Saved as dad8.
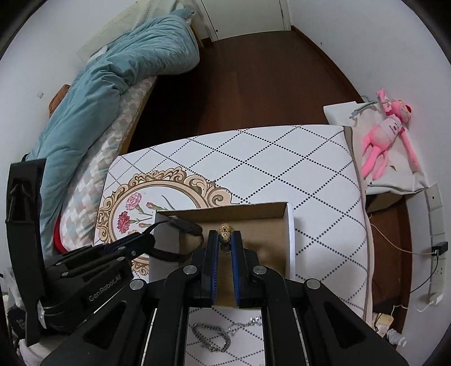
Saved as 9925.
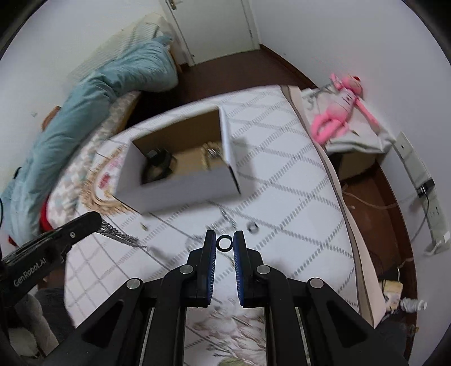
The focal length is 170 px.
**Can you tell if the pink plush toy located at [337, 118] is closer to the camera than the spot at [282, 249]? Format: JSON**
{"result": false}

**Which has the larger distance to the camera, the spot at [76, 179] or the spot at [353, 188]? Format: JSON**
{"result": "spot at [353, 188]"}

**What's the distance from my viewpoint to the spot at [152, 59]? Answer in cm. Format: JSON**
{"result_cm": 88.0}

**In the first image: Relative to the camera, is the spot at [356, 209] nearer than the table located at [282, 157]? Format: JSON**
{"result": true}

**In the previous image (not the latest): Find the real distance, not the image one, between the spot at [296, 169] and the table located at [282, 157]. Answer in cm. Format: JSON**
{"result_cm": 3.2}

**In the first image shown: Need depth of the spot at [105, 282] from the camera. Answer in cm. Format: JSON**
{"result_cm": 8.5}

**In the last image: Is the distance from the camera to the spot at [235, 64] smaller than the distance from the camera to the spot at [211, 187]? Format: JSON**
{"result": false}

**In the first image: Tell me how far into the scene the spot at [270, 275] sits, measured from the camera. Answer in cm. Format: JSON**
{"result_cm": 7.2}

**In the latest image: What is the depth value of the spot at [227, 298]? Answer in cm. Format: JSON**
{"result_cm": 18.0}

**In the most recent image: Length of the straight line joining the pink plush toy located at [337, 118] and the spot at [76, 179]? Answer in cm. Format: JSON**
{"result_cm": 97.0}

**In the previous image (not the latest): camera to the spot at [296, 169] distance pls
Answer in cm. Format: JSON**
{"result_cm": 26.2}

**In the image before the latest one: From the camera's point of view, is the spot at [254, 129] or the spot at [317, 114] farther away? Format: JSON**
{"result": "spot at [317, 114]"}

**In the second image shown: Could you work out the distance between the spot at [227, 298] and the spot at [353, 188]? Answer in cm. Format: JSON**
{"result_cm": 70.3}

